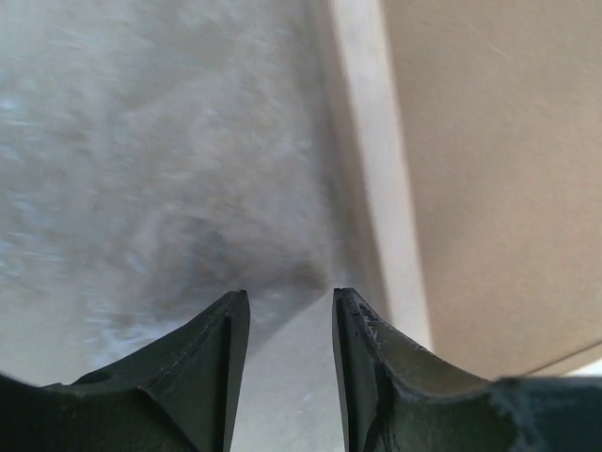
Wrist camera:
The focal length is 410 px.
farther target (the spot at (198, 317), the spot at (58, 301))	the spot at (58, 301)
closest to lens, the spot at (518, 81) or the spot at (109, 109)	the spot at (109, 109)
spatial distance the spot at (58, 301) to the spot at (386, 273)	4.6 inches
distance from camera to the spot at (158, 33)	4.6 inches
